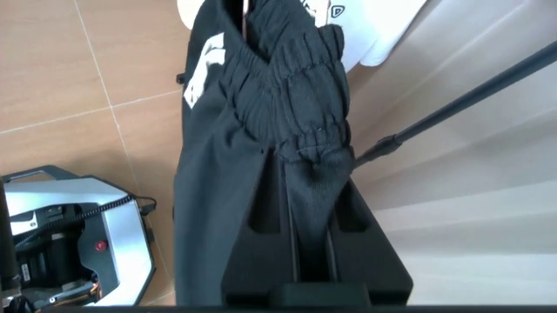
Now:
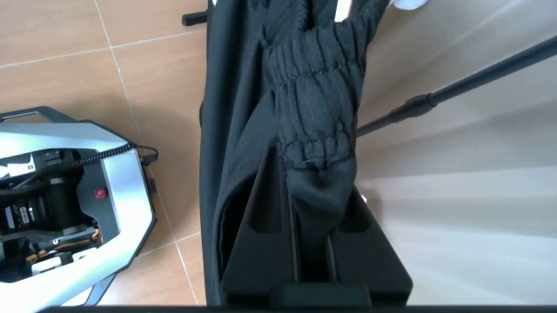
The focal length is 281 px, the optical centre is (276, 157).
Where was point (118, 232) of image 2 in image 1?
[117, 284]
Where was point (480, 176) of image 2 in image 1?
[460, 203]
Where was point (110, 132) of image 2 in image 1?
[111, 185]
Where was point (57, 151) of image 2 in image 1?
[60, 207]
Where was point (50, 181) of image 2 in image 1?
[52, 237]
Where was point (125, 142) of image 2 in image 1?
[125, 193]
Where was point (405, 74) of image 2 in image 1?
[380, 115]
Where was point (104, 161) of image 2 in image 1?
[104, 213]
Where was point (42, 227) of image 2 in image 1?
[41, 284]
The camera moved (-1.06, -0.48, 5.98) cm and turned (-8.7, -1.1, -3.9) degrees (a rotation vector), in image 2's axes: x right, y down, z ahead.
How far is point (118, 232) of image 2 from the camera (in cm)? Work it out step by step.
Same point in image 1: (117, 284)
Lens distortion: small
Corrected for the turn = (117, 284) rotated by (8.7, 1.1, 3.9) degrees = (126, 225)
Parallax in x = 126 − 118 = 8 px, too small to triangulate
Depth by eye ≈ 83.3 cm
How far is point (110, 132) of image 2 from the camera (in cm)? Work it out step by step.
Same point in image 1: (111, 185)
Lens distortion: small
Corrected for the turn = (111, 185) rotated by (8.7, 1.1, 3.9) degrees = (118, 131)
Parallax in x = 118 − 110 = 8 px, too small to triangulate
Depth by eye ≈ 85.9 cm
